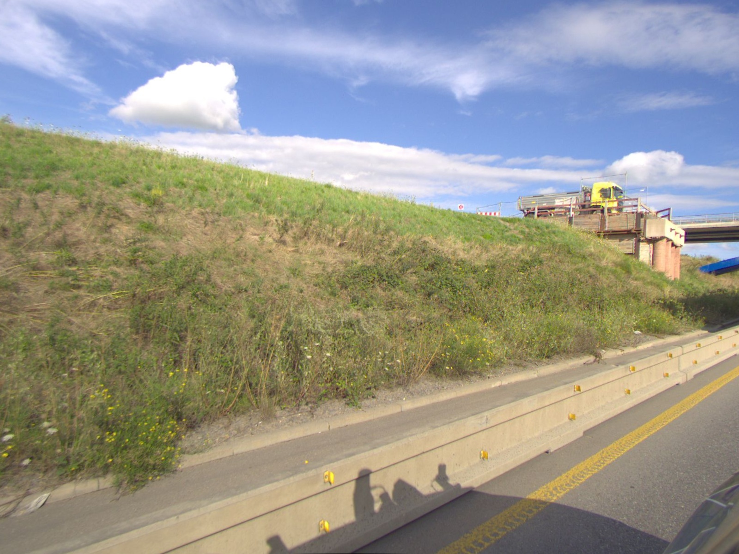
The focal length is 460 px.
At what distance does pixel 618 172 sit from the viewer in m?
36.4

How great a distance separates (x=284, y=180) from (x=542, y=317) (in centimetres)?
1377

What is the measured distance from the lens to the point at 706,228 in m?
56.6

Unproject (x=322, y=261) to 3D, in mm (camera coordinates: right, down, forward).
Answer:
(-1393, -438, 13348)

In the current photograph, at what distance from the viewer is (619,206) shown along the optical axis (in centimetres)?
3772

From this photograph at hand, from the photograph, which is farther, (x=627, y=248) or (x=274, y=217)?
(x=627, y=248)

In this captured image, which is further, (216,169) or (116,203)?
(216,169)

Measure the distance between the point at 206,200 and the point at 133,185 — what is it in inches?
85.0

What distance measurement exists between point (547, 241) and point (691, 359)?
22218mm

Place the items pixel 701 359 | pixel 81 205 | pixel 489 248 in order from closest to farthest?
pixel 701 359
pixel 81 205
pixel 489 248

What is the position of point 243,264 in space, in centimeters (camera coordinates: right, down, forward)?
(-313, -30, 1122)

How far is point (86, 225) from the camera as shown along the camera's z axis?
9.99 meters

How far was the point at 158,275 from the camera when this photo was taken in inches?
356

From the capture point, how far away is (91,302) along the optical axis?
7.57 meters

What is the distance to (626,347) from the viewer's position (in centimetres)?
934

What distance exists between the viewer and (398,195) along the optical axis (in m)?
26.5

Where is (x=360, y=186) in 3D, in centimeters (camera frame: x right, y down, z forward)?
(-48, -479, 2521)

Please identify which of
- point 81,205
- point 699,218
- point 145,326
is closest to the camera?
point 145,326

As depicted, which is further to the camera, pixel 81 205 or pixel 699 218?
pixel 699 218

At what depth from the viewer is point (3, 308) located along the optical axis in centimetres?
675

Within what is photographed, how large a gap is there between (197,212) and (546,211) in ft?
111

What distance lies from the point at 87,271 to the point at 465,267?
1128 centimetres

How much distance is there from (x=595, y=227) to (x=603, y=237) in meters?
3.67
